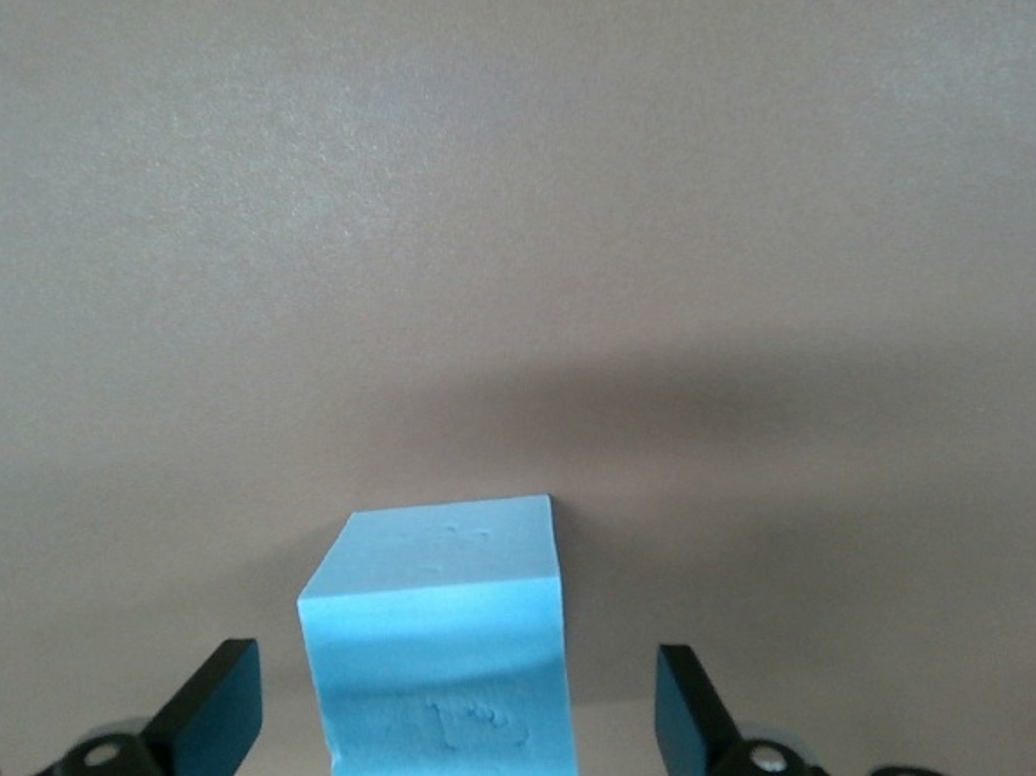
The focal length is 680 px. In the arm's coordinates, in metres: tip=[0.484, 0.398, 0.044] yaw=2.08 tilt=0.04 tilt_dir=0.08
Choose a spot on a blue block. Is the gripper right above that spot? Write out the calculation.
Blue block: pixel (445, 677)
Going straight down, the gripper lands at: (464, 658)
Offset right in the image ~ -0.003 m
Offset up in the image ~ 0.001 m
Image right, in the arm's axes = (cos(yaw), sin(yaw)) = (cos(2.08), sin(2.08)) = (-0.487, 0.873)
Image up, in the arm's axes = (-sin(yaw), cos(yaw)) = (-0.873, -0.487)
Move = offset right * image right + offset up * image up = -0.003 * (-0.487, 0.873) + 0.001 * (-0.873, -0.487) = (0.001, -0.003) m
New position = tip + move = (0.484, 0.398) + (0.001, -0.003) = (0.485, 0.395) m
Length of the move = sqrt(0.001**2 + (-0.003)**2) = 0.003 m
Lined up (within 0.02 m)? 0.003 < 0.02, so yes
